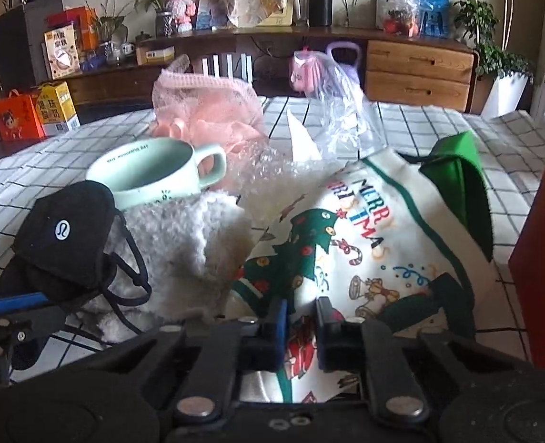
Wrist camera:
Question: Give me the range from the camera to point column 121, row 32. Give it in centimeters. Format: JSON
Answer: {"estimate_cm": 184.4}

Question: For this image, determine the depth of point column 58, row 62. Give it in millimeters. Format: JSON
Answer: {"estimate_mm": 1716}

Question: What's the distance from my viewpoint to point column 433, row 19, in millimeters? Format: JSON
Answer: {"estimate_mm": 1430}

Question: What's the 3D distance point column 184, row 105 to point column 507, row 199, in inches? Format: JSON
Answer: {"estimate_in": 13.6}

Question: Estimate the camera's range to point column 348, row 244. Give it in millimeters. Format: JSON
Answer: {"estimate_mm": 177}

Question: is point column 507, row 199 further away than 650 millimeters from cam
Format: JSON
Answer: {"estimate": false}

